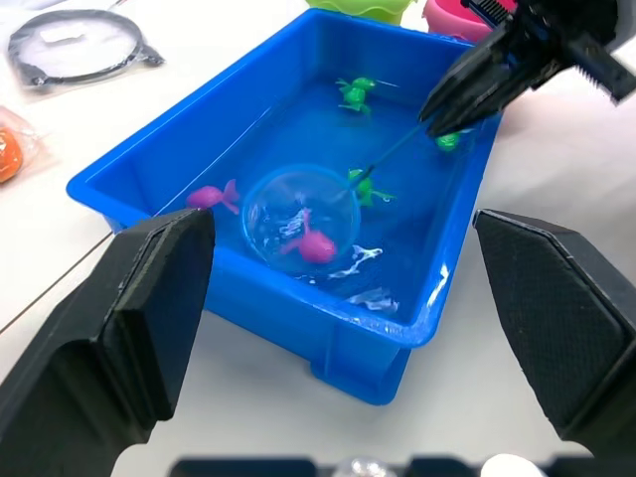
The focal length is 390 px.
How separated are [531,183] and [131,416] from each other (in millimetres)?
328

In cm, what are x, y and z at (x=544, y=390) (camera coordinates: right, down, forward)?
(4.3, 2.8, 7.1)

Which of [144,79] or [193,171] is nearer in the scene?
[193,171]

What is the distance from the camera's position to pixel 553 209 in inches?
11.44

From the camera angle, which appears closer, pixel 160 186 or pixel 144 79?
pixel 160 186

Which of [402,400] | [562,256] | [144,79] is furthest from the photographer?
[144,79]

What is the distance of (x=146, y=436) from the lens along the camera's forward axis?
0.217ft

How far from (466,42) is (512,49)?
0.081 m

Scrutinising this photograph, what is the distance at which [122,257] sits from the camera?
0.212ft

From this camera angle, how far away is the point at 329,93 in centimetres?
36.1

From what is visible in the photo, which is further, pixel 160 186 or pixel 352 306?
pixel 160 186

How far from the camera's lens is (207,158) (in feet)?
0.897

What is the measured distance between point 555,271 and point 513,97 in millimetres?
181

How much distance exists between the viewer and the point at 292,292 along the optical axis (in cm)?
15.8

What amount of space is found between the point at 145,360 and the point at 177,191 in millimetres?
216

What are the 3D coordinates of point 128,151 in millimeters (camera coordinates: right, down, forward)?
(-105, -49, 215)

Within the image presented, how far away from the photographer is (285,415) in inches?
7.63

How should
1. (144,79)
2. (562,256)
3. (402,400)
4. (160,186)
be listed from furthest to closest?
(144,79) → (160,186) → (402,400) → (562,256)

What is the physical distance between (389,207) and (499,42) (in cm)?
11.5

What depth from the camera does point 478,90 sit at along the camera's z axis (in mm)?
210

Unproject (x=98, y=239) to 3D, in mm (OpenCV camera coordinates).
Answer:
(-144, 1, 256)

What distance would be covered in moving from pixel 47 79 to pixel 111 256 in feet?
1.441

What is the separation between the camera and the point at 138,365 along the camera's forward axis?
0.200ft
